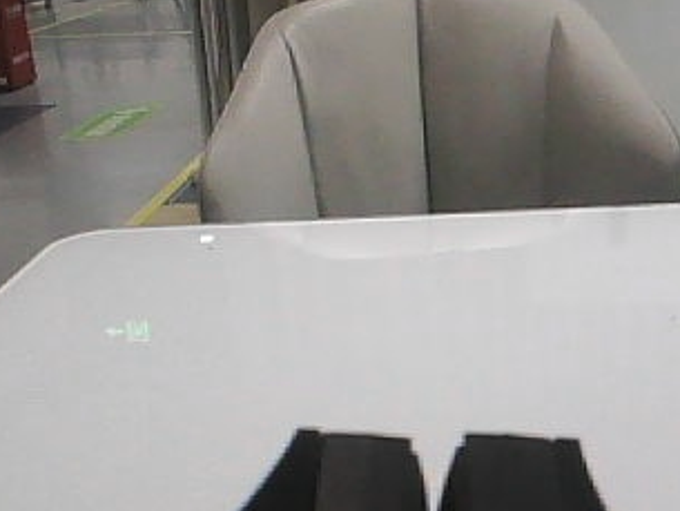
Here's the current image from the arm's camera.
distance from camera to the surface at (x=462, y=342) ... 66.4 cm
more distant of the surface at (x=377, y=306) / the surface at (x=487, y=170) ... The surface at (x=487, y=170)
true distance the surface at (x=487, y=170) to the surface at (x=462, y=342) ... 54.8 cm
